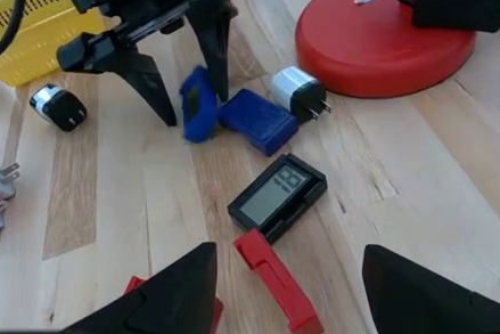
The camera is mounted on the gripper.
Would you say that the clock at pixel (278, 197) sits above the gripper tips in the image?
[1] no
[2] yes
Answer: 2
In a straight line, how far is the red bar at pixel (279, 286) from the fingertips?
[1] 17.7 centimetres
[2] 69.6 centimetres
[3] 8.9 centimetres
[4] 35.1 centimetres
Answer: 3
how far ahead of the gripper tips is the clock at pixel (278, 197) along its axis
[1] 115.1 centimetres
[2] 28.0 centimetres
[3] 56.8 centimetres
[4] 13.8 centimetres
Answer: 4
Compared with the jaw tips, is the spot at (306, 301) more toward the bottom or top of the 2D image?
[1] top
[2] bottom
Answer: 2
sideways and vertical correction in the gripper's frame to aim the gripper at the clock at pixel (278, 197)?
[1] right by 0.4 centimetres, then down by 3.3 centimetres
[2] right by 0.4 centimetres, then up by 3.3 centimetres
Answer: 1
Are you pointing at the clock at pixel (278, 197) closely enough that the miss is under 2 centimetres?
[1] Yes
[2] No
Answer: 2
